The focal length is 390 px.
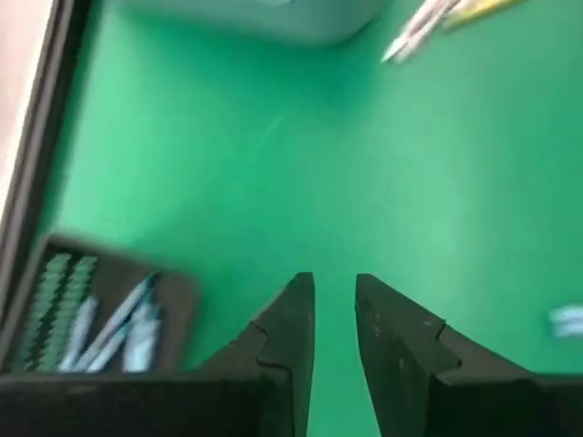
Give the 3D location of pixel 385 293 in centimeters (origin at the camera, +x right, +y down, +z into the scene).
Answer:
(2.2, 1.7, 9.0)

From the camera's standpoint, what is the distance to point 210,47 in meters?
0.321

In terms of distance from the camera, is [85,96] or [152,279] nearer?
[152,279]

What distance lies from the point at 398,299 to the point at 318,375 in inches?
8.34

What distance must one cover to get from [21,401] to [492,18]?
14.02 inches

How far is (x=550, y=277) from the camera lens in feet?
0.872

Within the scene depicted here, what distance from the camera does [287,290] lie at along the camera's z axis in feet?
0.299

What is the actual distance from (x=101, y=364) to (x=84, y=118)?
197mm

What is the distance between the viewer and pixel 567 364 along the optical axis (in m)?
0.258

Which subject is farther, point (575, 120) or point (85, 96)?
point (85, 96)

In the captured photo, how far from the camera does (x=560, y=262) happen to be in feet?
0.873

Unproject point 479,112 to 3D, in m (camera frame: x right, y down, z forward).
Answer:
(0.139, -0.078, 0.287)

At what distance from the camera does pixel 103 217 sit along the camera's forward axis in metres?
0.314

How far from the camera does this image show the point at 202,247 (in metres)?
0.300

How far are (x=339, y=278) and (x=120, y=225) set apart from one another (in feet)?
0.574

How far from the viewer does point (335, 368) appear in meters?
0.276

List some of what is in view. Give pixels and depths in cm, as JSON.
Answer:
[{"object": "black basket", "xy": [90, 317], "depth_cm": 29.5}]
